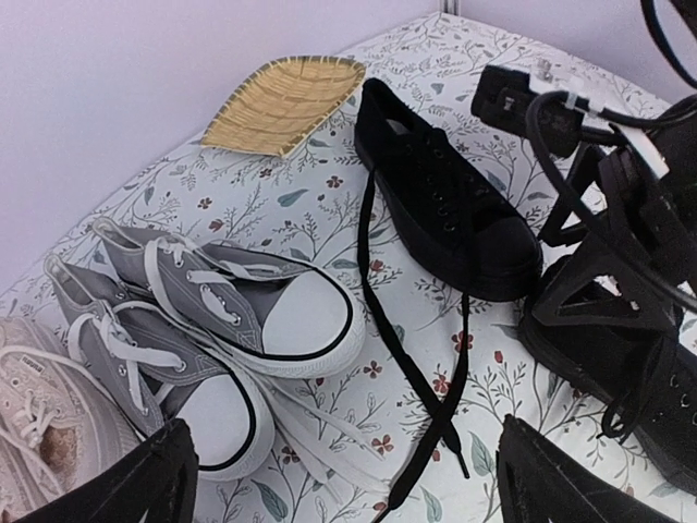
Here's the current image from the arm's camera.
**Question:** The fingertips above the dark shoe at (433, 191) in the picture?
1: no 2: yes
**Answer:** 1

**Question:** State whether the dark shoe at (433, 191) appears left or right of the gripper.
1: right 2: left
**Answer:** 1

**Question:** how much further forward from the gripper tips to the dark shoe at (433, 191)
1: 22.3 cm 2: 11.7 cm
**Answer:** 1

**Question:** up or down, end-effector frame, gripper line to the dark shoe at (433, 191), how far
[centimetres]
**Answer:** 0.9 cm up.

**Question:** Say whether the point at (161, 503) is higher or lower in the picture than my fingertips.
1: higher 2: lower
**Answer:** 2

